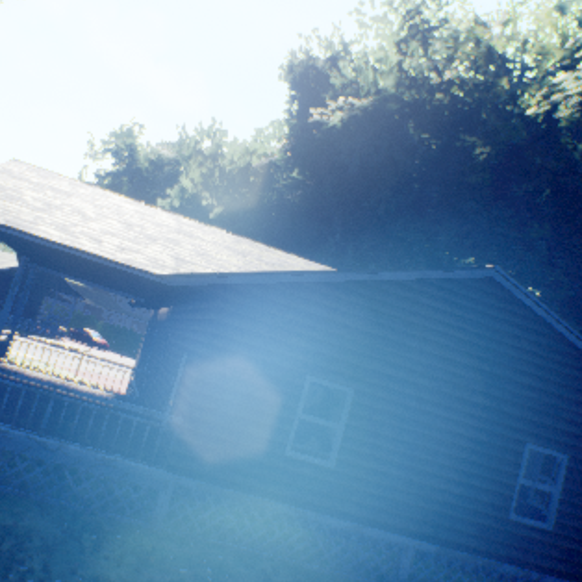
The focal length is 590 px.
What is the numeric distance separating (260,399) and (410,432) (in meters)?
3.20

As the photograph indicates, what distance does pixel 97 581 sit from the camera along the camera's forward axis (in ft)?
26.1

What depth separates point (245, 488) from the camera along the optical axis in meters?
11.3

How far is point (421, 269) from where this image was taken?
1196 cm

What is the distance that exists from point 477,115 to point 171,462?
68.9ft

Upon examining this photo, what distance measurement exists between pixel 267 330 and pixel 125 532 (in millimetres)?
4432

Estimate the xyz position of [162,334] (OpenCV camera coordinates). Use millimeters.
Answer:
(-4685, 1544, 20713)

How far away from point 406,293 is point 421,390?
1980mm

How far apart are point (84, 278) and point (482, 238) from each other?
15.8 m

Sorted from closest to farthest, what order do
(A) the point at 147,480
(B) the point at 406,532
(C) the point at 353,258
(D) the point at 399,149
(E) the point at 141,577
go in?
(E) the point at 141,577, (A) the point at 147,480, (B) the point at 406,532, (D) the point at 399,149, (C) the point at 353,258

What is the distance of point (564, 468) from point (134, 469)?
9.01 m

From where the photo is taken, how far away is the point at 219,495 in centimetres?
1124

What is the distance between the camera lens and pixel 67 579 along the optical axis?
7.75 meters

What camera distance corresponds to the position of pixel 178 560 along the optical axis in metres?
9.80

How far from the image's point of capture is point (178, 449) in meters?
11.0

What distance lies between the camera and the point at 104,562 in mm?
8687

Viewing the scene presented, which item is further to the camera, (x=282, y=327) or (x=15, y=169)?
(x=15, y=169)

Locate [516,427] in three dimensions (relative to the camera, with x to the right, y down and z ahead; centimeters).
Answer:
(459, 284, 1311)

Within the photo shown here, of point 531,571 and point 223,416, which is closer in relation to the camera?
point 223,416

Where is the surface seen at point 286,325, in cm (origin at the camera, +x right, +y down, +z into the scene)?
(-17, 67, 1172)

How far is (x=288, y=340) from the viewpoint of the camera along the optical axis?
11.7 meters

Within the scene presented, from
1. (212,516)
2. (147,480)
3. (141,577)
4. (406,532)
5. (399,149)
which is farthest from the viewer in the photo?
(399,149)

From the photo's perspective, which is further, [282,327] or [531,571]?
[531,571]
